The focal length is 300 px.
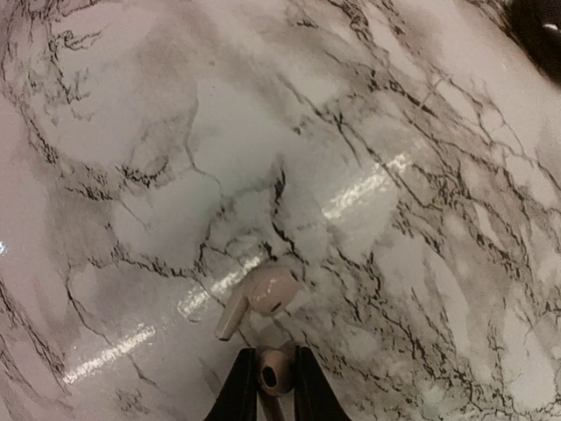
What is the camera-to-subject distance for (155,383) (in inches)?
3.89

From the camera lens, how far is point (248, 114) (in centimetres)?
10.0

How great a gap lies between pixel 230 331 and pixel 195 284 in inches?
0.78

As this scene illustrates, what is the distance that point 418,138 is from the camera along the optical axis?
0.096 meters

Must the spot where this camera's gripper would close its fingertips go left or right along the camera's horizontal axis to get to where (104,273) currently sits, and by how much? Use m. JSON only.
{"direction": "left", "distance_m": 0.065}

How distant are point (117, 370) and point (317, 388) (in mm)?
84

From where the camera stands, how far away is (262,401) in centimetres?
9.6

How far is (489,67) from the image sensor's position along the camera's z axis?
0.095 m

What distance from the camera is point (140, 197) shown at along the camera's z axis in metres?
0.101

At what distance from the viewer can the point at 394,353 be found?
94 mm

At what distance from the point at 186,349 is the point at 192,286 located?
0.025 m

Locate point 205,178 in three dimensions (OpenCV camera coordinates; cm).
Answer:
(-2.3, -1.0, 10.0)

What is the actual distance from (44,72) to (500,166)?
0.207m

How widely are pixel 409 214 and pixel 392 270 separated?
2.0cm

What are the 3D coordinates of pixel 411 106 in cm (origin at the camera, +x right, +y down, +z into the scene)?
(5.0, -3.7, 9.7)

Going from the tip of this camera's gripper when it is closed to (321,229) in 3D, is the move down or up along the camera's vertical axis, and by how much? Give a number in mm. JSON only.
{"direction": "up", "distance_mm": 45}

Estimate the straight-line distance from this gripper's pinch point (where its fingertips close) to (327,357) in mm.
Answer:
18

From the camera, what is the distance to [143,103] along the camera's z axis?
4.05 inches

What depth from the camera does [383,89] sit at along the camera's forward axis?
97mm

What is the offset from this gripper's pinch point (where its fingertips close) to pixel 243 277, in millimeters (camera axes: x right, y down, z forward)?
(-11, -29, 5)

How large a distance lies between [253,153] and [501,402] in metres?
0.152

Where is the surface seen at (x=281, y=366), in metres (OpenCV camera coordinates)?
(0.003, 0.051, 0.090)
